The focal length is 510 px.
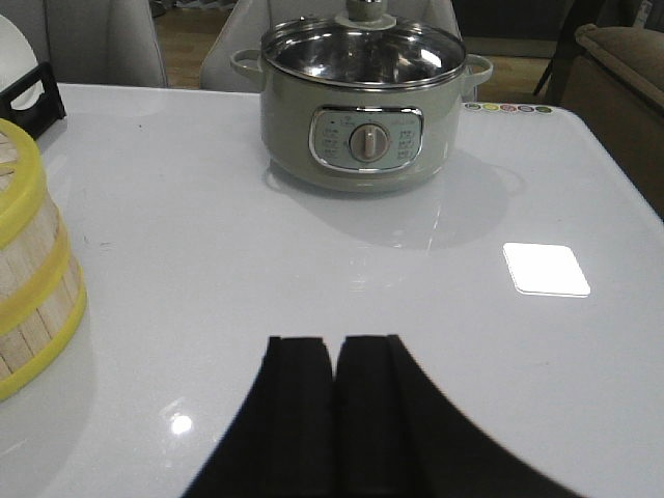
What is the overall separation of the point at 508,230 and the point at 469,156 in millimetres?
167

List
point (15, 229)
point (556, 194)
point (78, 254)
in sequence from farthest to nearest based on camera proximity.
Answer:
point (556, 194), point (78, 254), point (15, 229)

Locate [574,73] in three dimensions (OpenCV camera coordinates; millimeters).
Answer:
(753, -503, 1581)

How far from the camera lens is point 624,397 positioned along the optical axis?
40.3cm

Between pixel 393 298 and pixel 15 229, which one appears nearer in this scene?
pixel 15 229

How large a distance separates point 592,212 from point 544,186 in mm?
67

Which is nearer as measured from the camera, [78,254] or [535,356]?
[535,356]

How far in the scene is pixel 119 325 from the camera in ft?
1.447

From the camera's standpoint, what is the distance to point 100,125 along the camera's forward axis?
72.4 cm

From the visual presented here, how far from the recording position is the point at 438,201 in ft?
2.000

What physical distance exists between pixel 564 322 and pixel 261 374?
43.1 cm

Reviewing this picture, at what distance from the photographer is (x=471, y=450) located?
74mm

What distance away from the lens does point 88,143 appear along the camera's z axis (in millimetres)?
684

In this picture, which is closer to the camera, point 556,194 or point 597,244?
point 597,244

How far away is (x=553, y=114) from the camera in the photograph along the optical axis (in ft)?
2.669

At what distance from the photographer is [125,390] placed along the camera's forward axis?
39.2cm

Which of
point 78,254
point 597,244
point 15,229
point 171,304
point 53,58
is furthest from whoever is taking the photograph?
point 53,58

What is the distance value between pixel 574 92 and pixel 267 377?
1735mm

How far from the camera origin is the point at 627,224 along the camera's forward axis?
1.932ft

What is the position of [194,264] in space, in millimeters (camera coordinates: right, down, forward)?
(-133, 27, 507)

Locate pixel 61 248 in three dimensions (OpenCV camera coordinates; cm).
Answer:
(-21.4, 0.9, 41.2)

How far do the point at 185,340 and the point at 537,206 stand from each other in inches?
16.89

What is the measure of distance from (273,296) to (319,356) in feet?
1.220
